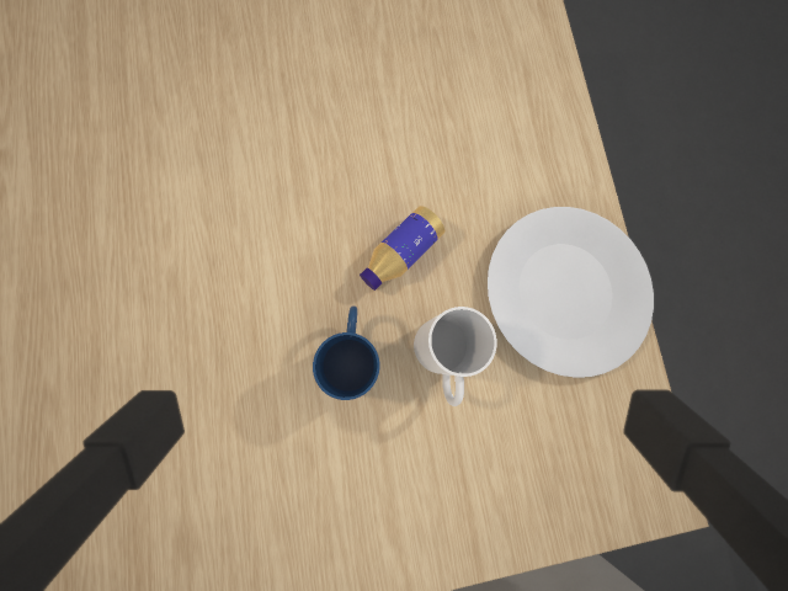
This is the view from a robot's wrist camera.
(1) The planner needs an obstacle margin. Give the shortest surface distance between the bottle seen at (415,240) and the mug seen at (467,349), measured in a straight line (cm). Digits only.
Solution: 7.1
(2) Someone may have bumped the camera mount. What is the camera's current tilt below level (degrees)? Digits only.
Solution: 79
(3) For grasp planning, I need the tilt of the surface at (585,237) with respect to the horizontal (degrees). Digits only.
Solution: 17
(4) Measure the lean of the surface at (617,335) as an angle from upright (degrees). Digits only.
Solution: 73
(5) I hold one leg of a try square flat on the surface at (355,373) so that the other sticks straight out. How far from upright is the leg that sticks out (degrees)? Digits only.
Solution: 0
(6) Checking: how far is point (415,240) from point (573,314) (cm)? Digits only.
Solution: 26.0
